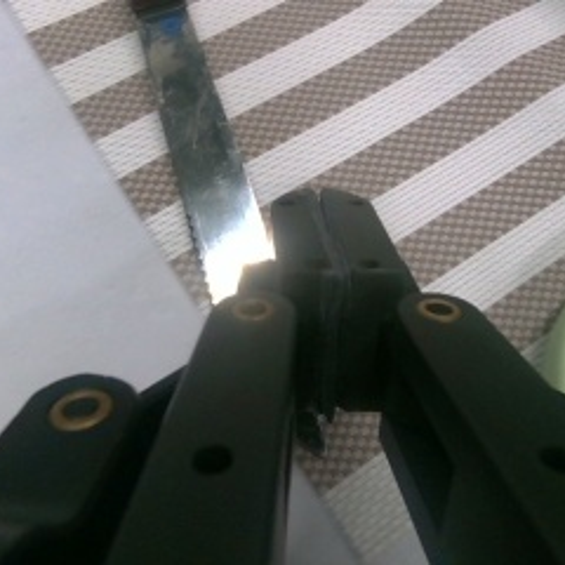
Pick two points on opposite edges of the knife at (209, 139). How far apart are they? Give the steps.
Real size ≈ 1.4 cm
Edges: (170, 152), (231, 133)
Size in pixels = √((231 - 170)² + (152 - 133)²) = 64 px
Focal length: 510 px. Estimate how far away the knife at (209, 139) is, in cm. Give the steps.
Depth = focal length × real size / size in pixels = 510 × 1.4 / 64 = 11.2 cm
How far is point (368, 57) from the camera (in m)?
0.124
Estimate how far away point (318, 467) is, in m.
0.100
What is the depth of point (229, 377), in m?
0.065
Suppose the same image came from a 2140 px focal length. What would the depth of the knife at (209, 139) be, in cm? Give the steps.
Depth = focal length × real size / size in pixels = 2140 × 1.4 / 64 = 46.8 cm
